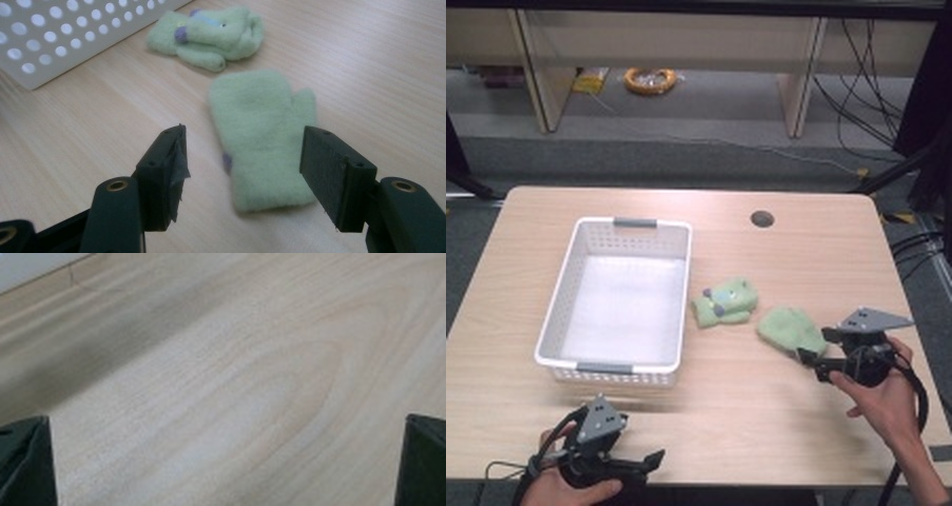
Depth reading at the spot at (x=102, y=481)? (in inches)
4.6
Estimate the true distance between the spot at (x=125, y=369) and the spot at (x=178, y=485). (in inches)
1.6
Q: distance between the spot at (x=260, y=254) and the spot at (x=318, y=487)? (in inches)
3.7
Tell me if the spot at (x=178, y=485) is beyond 8 inches from the camera. Return a boolean.
false
For this image, determine the depth of the spot at (x=26, y=468). (in inches)
3.0
How far from the spot at (x=161, y=468) is the spot at (x=26, y=468)? (in inches)
2.0
Estimate how far from the lens the spot at (x=161, y=468) is. (in inches)
4.9
Please tell me the depth of the spot at (x=318, y=487) as seen from the camera. (in inches)
5.2
